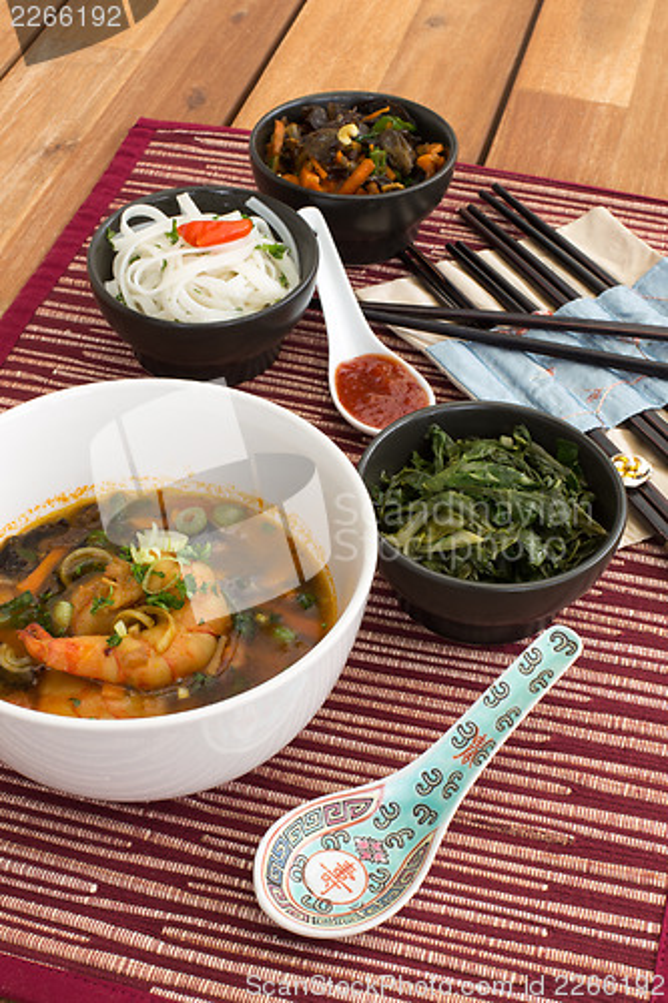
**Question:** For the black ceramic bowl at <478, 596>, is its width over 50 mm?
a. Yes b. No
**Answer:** a. Yes

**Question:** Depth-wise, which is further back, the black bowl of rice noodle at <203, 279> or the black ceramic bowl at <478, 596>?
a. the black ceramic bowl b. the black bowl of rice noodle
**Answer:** b. the black bowl of rice noodle

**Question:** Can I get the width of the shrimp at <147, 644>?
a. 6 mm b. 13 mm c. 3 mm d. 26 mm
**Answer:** d. 26 mm

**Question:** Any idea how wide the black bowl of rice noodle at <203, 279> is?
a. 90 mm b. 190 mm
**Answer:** a. 90 mm

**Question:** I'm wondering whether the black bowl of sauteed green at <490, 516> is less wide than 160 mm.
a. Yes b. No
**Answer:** a. Yes

